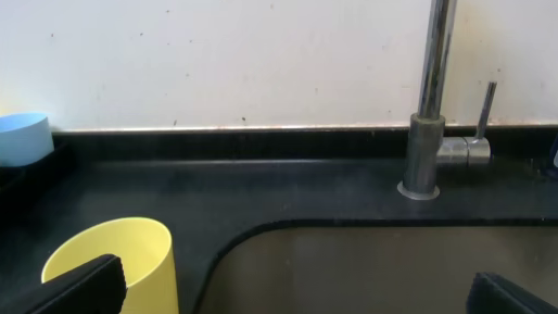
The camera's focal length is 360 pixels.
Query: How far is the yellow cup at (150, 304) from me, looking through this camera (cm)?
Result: 22.6cm
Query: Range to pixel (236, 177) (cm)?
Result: 47.7cm
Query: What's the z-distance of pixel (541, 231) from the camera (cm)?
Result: 36.7cm
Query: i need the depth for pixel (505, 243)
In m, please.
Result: 0.370m
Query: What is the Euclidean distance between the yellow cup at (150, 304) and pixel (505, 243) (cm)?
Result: 35.5cm
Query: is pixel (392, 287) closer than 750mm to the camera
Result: Yep
